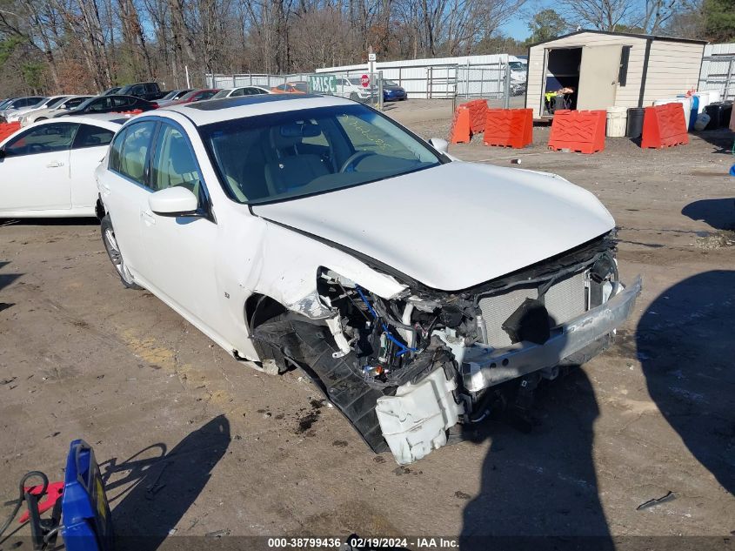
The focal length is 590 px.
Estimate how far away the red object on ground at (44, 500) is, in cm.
299.8
